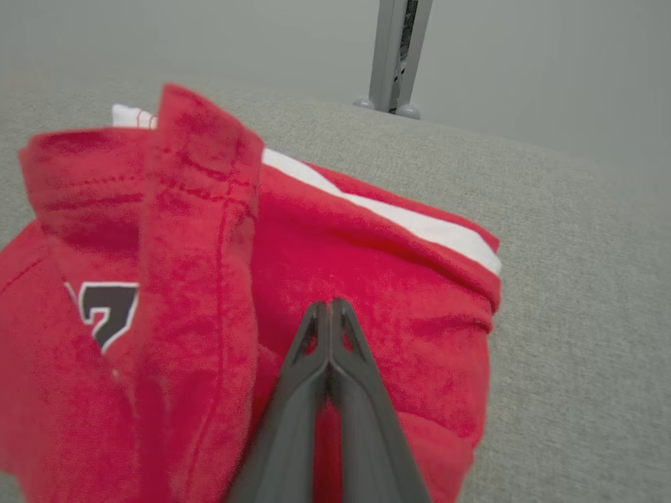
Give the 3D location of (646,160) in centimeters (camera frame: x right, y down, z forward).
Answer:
(46.4, -13.6, 52.3)

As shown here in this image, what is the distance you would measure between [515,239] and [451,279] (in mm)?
99

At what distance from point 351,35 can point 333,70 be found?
0.058 metres

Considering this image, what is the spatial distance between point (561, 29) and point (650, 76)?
132 mm

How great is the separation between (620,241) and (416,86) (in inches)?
17.34

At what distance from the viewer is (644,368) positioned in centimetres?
14.9

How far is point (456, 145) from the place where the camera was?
0.923ft

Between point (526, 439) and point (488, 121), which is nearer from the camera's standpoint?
point (526, 439)

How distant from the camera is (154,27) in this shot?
60.0cm

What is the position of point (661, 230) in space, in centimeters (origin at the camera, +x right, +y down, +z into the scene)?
(20.6, -1.3, 21.9)

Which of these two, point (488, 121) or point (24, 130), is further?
point (488, 121)

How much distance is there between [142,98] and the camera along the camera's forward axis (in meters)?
0.304

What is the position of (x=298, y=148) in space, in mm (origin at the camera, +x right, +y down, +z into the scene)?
(-26, -74, 253)

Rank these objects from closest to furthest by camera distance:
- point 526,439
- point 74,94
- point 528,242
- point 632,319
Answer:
point 526,439
point 632,319
point 528,242
point 74,94

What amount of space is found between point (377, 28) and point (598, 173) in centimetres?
38.3

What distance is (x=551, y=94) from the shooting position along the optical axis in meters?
0.510

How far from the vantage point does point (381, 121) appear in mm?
303

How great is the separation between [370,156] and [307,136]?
0.168 ft

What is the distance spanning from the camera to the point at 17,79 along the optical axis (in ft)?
1.092

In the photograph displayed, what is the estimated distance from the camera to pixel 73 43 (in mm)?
666

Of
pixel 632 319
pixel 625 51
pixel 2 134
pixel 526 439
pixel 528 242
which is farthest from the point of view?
pixel 625 51

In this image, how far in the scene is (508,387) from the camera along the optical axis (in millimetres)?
138

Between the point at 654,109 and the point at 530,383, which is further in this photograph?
the point at 654,109
